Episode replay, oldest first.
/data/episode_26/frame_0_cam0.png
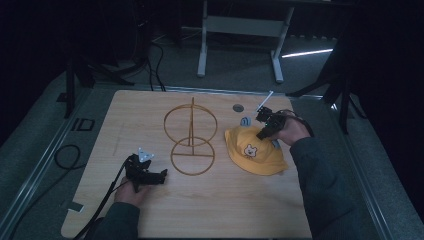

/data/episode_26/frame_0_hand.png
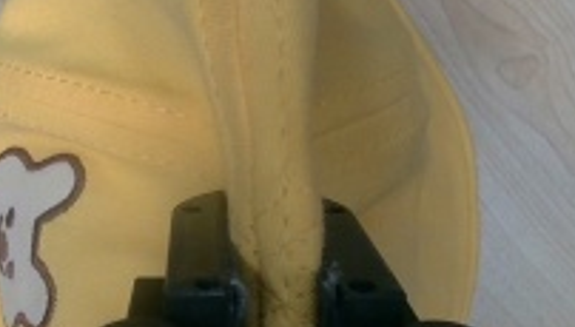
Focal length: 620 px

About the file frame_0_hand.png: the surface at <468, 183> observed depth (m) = 0.22
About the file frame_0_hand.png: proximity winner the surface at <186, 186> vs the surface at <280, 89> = surface at <280, 89>
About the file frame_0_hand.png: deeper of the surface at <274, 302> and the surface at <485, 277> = surface at <485, 277>
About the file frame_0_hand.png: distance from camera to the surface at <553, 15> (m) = 0.23
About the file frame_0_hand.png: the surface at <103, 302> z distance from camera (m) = 0.13
